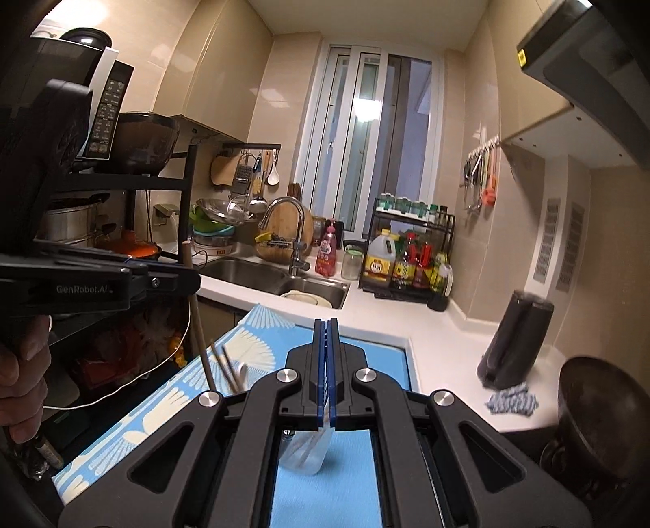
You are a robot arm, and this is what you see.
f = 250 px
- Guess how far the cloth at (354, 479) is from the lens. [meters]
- 0.292 m
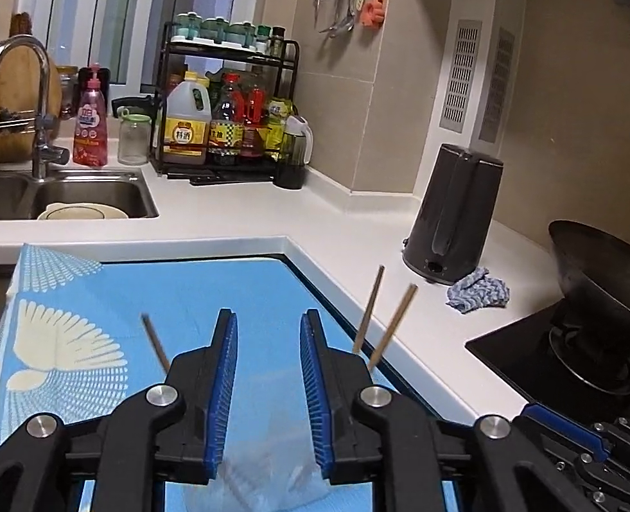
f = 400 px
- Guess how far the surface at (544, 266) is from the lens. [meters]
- 0.859 m
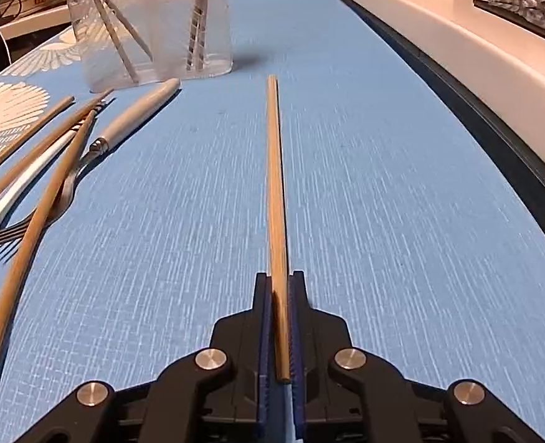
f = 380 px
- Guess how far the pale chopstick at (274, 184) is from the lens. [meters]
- 0.181 m
